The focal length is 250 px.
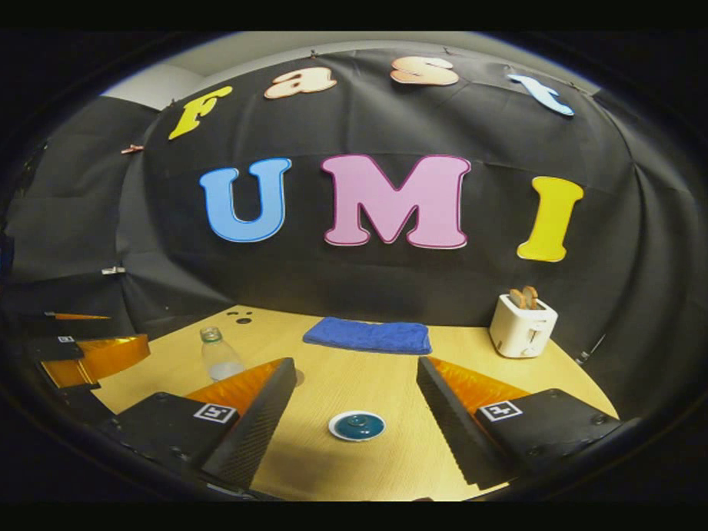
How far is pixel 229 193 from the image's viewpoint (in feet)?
2.360

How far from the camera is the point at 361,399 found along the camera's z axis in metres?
0.425

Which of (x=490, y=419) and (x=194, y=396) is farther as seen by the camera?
(x=194, y=396)

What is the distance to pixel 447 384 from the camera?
0.333 feet

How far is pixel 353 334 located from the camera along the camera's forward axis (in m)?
0.702

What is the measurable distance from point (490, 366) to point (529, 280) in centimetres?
32.4

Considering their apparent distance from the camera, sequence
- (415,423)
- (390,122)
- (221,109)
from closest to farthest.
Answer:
(415,423), (390,122), (221,109)

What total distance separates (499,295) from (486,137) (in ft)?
1.737

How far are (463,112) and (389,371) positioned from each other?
2.629 ft

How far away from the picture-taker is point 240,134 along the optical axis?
0.660 metres

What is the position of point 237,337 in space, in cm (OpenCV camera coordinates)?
(-36.8, 25.5, 67.8)

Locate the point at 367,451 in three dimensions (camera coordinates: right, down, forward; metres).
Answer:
(0.021, 0.328, 0.278)

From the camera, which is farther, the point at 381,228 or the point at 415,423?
the point at 381,228

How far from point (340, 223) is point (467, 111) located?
1.739 ft

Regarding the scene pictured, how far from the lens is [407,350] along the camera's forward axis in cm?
61.1

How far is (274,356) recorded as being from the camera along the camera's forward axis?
58.8 centimetres

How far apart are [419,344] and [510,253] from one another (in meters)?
0.396

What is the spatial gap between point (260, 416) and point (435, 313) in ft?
2.380

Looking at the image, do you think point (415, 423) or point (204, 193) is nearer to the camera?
point (415, 423)

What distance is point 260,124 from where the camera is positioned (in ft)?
2.092

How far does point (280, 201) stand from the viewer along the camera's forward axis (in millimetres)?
693

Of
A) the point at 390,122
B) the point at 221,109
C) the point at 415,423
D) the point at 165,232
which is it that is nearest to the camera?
the point at 415,423

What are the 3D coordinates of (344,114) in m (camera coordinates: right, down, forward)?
(-0.027, -0.493, 0.579)
